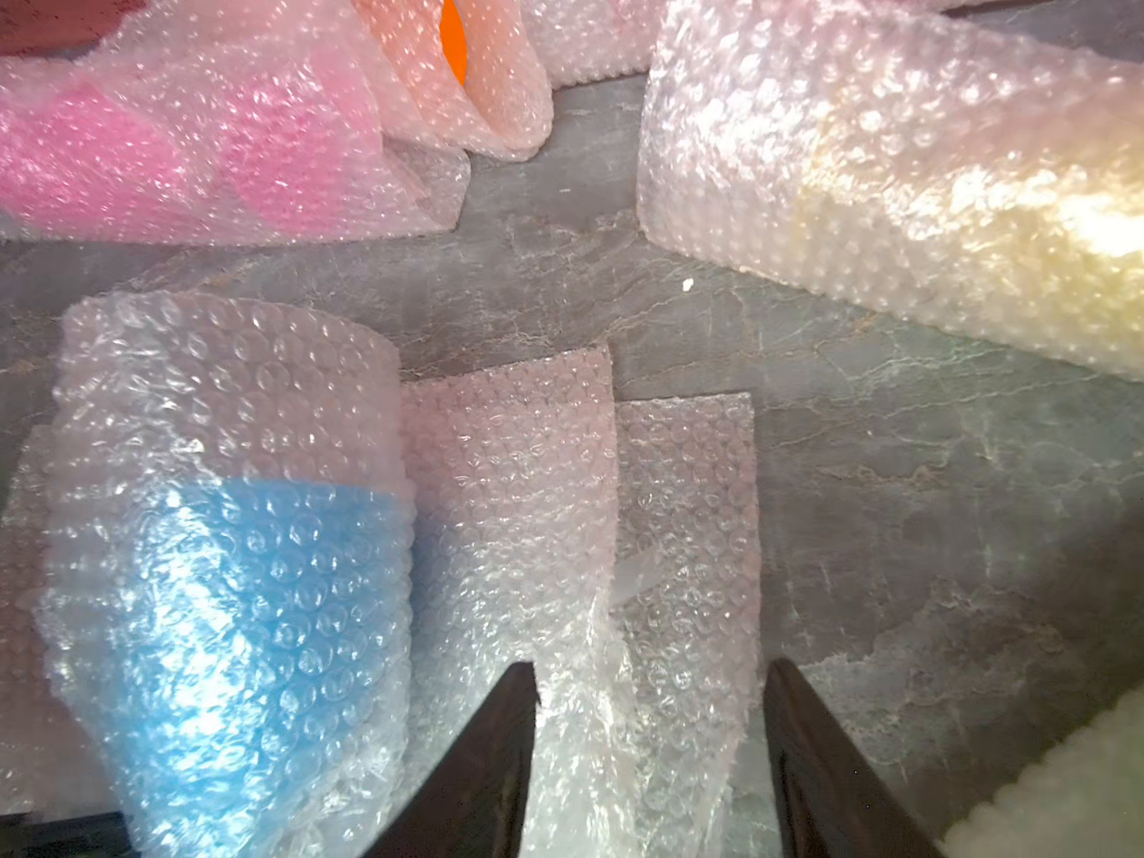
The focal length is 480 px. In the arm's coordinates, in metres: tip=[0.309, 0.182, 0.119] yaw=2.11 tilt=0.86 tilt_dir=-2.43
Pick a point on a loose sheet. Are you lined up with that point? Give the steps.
Loose sheet: pixel (508, 507)
Going straight down, the gripper lands at: (693, 661)
Error right in the image ~ -0.083 m
Error up in the image ~ 0.059 m
Image right, in the arm's axes = (cos(yaw), sin(yaw)) = (cos(2.11), sin(2.11)) = (-0.513, 0.858)
Image up, in the arm's axes = (-sin(yaw), cos(yaw)) = (-0.858, -0.513)
Move = error right * image right + error up * image up = -0.083 * (-0.513, 0.858) + 0.059 * (-0.858, -0.513) = (-0.008, -0.101) m
Target = tip + move = (0.309, 0.182) + (-0.008, -0.101) = (0.301, 0.081) m
Length of the move = sqrt((-0.008)**2 + (-0.101)**2) = 0.101 m
Lined up (within 0.02 m)? 0.101 >= 0.02, so no
